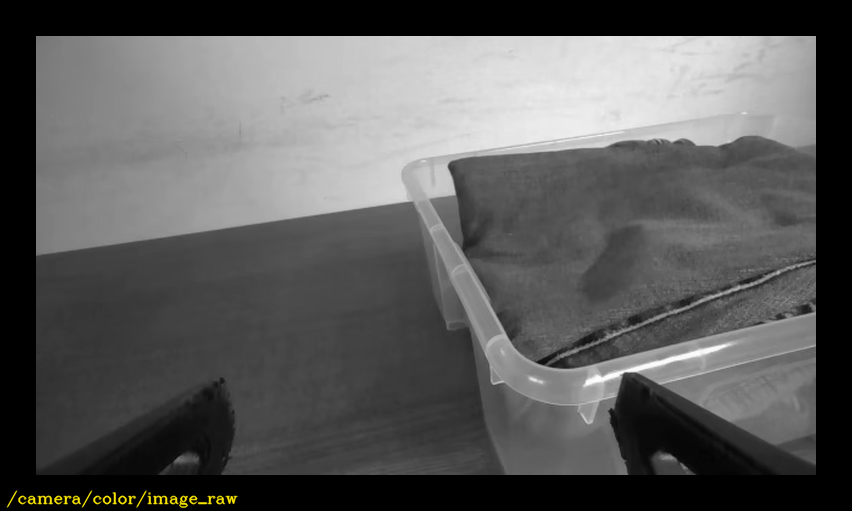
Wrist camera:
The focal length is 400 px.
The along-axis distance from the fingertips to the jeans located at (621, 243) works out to 16.9 cm.
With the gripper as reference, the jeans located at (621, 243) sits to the right.
